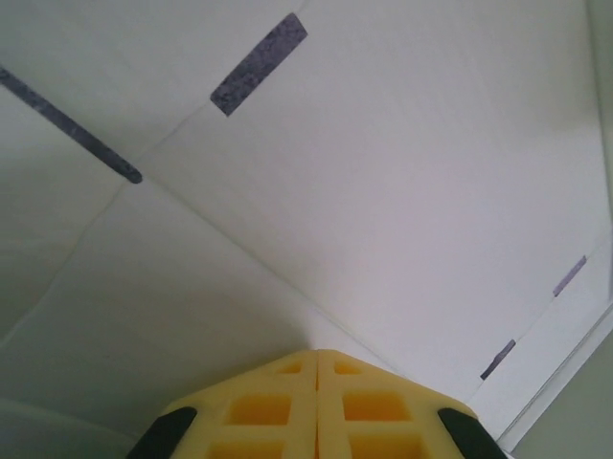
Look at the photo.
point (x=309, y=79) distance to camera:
0.072 meters.
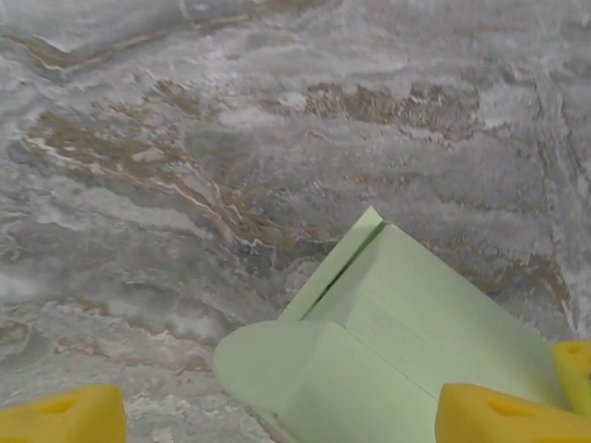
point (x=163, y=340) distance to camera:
0.231 meters.
